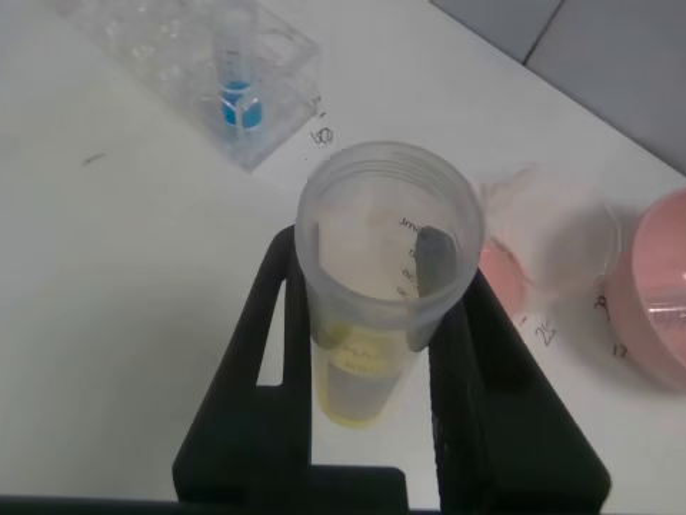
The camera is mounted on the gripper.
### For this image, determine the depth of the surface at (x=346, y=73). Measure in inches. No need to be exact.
~16 inches

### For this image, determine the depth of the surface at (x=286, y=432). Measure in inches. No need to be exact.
~3 inches

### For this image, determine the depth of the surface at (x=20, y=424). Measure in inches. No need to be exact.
~11 inches

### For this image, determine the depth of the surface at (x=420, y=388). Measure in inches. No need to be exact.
~13 inches

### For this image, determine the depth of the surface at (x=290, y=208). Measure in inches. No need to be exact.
~14 inches

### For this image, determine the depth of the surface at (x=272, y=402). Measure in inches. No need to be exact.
~3 inches

